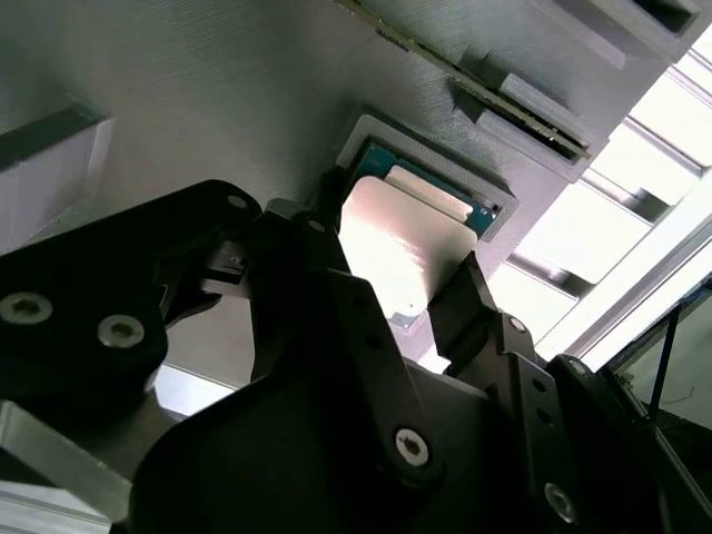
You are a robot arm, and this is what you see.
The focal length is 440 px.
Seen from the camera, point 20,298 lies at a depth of 0.07 meters.
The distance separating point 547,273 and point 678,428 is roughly 1.60 meters.
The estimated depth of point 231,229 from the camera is 0.11 meters.
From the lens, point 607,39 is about 0.12 meters away.
